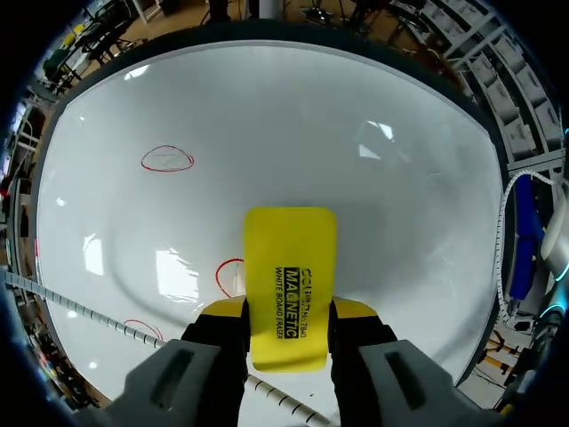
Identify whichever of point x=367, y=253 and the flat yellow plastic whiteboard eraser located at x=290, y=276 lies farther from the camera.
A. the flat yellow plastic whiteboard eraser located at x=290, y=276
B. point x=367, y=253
B
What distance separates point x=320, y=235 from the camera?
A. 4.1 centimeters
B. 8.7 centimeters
B
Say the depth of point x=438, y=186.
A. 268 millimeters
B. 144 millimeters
B
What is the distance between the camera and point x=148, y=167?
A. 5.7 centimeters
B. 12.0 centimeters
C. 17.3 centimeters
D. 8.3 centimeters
B
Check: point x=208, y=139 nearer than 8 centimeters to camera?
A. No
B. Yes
A
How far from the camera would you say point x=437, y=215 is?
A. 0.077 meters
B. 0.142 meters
B
